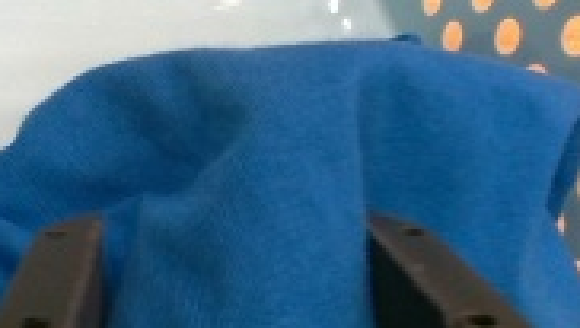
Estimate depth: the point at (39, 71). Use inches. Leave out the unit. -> 7.5
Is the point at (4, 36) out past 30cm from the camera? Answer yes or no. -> no
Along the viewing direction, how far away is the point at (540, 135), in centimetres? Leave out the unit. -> 11.2
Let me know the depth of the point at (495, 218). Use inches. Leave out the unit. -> 4.3
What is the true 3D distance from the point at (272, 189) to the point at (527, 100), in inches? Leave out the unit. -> 1.8
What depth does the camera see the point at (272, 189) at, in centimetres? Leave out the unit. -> 8.7
